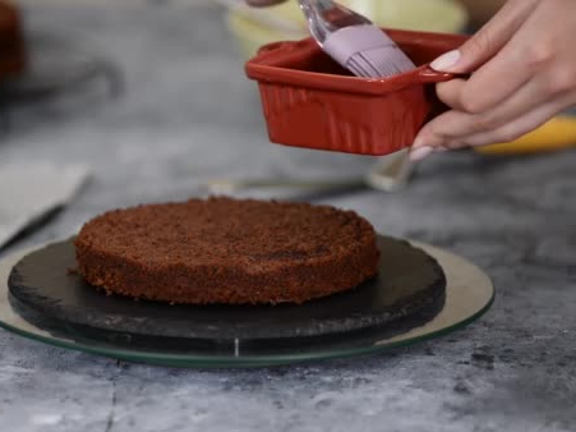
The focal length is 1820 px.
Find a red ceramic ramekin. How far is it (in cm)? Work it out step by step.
Location: (345, 96)
Endpoints: (261, 99), (452, 76)
Apparent span = sqrt((452 - 261)**2 + (99 - 76)**2) = 192 px
Real span ~ 12.2 cm
Distance = focal length * real span / apparent span = 1820 * 12.2 / 192 = 115.6 cm
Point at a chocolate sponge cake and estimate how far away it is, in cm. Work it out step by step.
Location: (227, 252)
Endpoints: (77, 252), (378, 252)
Apparent span = 378 - 77 = 301 px
Real span ~ 19.7 cm
Distance = focal length * real span / apparent span = 1820 * 19.7 / 301 = 119.1 cm
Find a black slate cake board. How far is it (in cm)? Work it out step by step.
Location: (230, 325)
Endpoints: (15, 309), (441, 306)
Apparent span = sqrt((441 - 15)**2 + (309 - 306)**2) = 426 px
Real span ~ 26.9 cm
Distance = focal length * real span / apparent span = 1820 * 26.9 / 426 = 114.9 cm
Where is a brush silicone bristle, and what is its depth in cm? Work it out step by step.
Location: (367, 51)
Endpoints: (326, 40), (414, 67)
Apparent span = sqrt((414 - 326)**2 + (67 - 40)**2) = 92 px
Real span ~ 5.9 cm
Distance = focal length * real span / apparent span = 1820 * 5.9 / 92 = 116.7 cm
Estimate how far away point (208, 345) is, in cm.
112.4
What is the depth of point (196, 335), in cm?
111.8
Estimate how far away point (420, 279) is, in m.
1.206
